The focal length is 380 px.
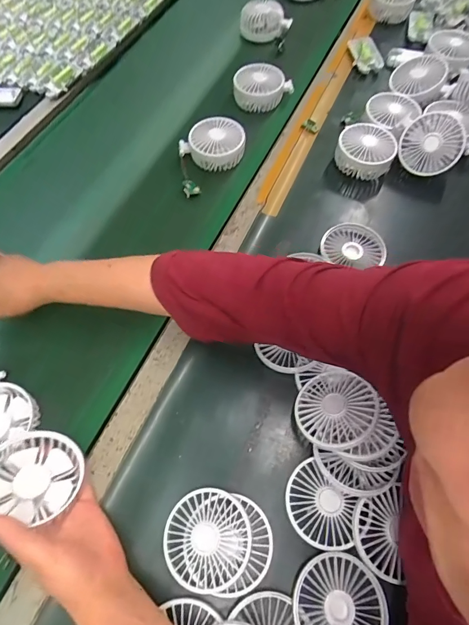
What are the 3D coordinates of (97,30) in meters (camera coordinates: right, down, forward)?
(-0.280, -0.578, 0.778)

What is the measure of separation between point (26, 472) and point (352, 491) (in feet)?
1.049

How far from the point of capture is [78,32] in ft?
2.588

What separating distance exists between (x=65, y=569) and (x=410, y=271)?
0.362 meters

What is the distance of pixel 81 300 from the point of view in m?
0.432

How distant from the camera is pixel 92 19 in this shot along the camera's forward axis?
2.613 ft

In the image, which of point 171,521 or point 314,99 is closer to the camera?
point 171,521

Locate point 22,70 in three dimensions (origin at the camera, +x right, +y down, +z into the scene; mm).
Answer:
(-407, -465, 729)

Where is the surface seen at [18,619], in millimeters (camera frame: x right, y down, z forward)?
(-203, 289, 358)

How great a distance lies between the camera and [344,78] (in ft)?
2.226

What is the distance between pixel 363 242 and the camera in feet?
1.796

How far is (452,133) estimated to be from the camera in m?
0.546

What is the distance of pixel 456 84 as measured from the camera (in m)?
0.599

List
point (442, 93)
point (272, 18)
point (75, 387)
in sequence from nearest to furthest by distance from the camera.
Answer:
1. point (75, 387)
2. point (442, 93)
3. point (272, 18)

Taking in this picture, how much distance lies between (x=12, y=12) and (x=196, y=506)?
3.555ft

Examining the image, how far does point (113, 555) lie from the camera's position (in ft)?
1.142

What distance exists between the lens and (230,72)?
2.630 ft

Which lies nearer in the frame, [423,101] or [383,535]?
[383,535]

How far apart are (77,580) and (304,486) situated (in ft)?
0.735

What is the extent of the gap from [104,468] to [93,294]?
0.628 feet

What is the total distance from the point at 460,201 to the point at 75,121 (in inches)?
30.35

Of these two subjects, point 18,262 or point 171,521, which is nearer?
point 171,521

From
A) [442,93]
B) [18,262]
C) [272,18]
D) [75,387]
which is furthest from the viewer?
[272,18]
